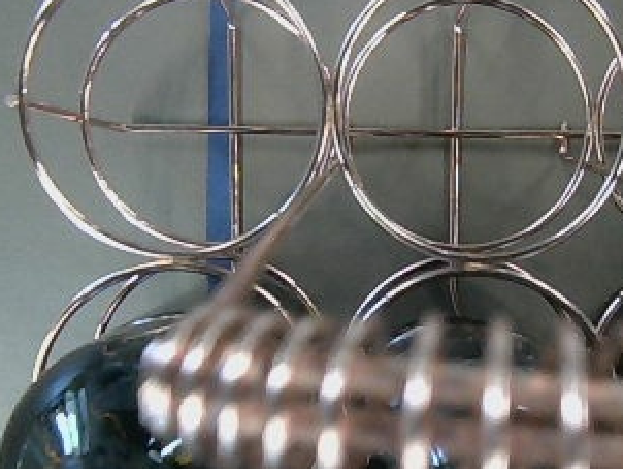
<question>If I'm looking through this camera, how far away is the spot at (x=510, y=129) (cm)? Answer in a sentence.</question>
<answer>The spot at (x=510, y=129) sits about 38.1 cm away.</answer>
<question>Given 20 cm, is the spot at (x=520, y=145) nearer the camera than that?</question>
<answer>no</answer>
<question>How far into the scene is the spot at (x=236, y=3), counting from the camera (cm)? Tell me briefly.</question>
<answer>38.9 cm or so.</answer>
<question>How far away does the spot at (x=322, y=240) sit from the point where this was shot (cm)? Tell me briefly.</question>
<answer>39.1 cm, roughly.</answer>
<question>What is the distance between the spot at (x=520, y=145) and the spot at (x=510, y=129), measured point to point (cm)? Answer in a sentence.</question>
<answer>I get 0.8 cm.</answer>
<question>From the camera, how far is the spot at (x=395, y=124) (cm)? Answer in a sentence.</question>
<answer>The spot at (x=395, y=124) sits about 38.5 cm away.</answer>
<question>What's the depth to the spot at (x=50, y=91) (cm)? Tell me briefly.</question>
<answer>Roughly 39.8 cm from the viewpoint.</answer>
